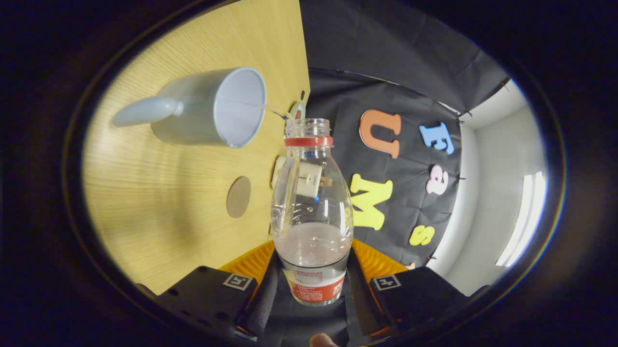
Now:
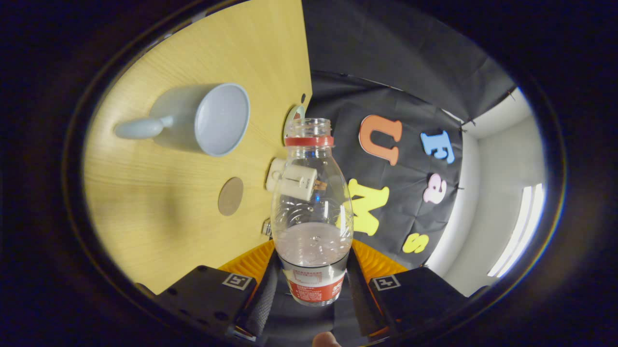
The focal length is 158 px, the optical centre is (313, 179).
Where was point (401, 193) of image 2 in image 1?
[405, 186]
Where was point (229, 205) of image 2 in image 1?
[237, 206]
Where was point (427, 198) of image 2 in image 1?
[430, 190]
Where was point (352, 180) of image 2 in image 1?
[356, 175]
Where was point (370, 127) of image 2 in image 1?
[369, 122]
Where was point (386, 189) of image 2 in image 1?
[389, 182]
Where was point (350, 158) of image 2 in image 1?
[352, 153]
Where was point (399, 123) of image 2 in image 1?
[397, 117]
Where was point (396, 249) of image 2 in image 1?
[403, 242]
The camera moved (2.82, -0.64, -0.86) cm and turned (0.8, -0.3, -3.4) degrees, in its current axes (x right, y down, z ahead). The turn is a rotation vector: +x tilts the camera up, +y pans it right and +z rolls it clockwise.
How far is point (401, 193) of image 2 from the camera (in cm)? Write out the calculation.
In image 1: (405, 186)
Lens distortion: too large to triangulate
Depth: about 93.6 cm
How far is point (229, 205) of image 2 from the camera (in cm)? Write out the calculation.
In image 1: (237, 206)
Lens distortion: too large to triangulate
Depth: about 38.6 cm
